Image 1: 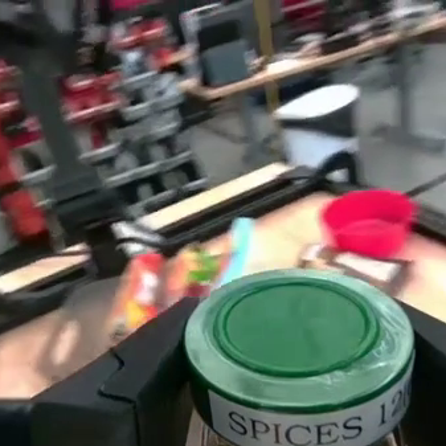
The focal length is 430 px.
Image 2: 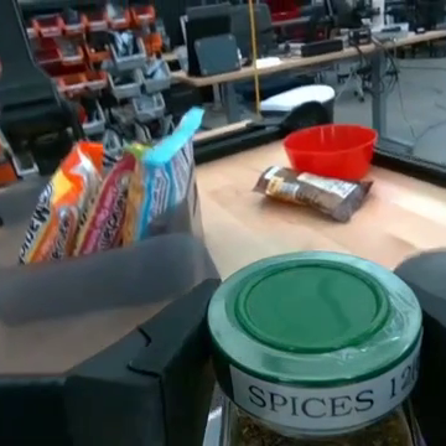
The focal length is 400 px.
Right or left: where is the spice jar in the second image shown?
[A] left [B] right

B

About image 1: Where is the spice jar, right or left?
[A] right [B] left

A

